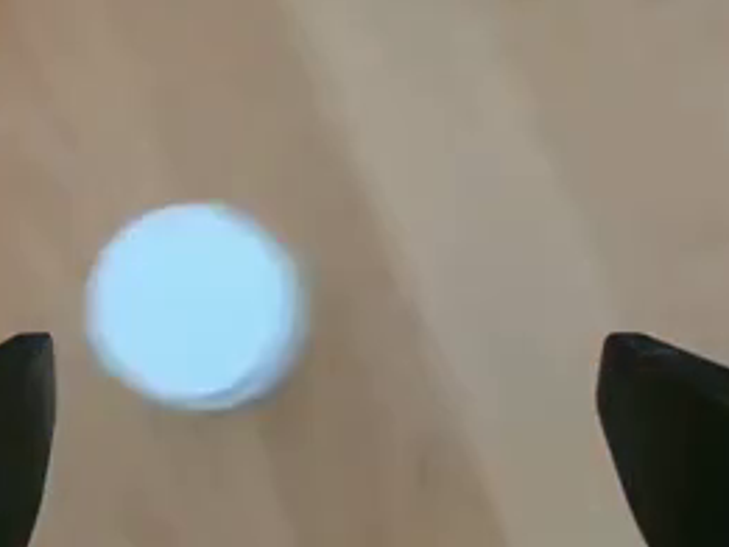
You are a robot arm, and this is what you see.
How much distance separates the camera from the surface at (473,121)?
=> It's 24.0 cm away.
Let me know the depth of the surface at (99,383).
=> The camera is 22.3 cm from the surface at (99,383).
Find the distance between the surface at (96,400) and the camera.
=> Depth: 22.3 cm.
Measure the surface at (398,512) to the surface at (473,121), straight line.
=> Somewhere around 10.0 cm.
